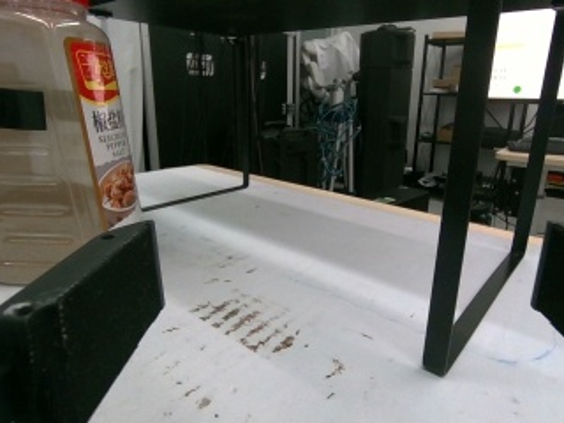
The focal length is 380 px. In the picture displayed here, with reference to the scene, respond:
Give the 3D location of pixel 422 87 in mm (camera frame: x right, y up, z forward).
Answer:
(925, 820, 2455)

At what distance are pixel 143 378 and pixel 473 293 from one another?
218 millimetres

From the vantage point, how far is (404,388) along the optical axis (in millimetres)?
178

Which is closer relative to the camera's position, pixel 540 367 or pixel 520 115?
pixel 540 367

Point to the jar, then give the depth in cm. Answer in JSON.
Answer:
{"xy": [41, 141], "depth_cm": 25.7}

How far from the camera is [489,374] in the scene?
18.6cm

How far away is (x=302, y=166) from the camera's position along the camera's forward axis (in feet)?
6.15

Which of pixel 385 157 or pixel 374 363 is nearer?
pixel 374 363

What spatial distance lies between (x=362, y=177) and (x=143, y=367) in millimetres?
1872

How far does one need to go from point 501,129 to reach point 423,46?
2.370 ft

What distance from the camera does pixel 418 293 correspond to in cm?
26.3

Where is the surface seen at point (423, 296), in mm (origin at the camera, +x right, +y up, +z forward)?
(98, -59, 258)

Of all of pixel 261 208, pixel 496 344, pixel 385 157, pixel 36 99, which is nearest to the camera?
pixel 496 344

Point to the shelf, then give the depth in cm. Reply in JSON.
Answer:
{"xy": [457, 184], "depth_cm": 16.2}

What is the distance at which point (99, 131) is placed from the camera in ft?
0.88

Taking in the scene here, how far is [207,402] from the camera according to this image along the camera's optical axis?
176 mm

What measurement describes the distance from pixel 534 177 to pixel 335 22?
22.5 centimetres

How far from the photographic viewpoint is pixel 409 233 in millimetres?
372

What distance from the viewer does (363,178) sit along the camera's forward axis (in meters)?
1.98
